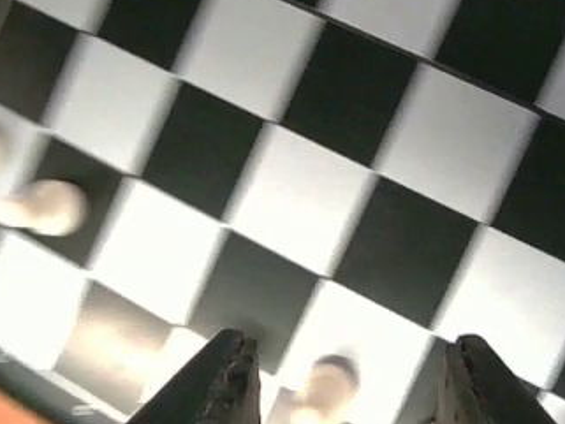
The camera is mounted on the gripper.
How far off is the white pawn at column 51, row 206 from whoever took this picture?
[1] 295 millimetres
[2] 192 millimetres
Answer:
2
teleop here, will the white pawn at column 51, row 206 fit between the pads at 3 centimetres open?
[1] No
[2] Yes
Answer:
2
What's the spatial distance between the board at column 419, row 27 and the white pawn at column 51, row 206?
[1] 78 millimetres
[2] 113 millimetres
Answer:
2
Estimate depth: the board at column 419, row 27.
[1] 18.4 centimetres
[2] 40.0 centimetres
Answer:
1
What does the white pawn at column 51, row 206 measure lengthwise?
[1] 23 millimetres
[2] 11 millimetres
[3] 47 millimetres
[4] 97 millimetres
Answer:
1
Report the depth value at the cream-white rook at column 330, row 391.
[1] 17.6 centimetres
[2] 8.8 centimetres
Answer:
1
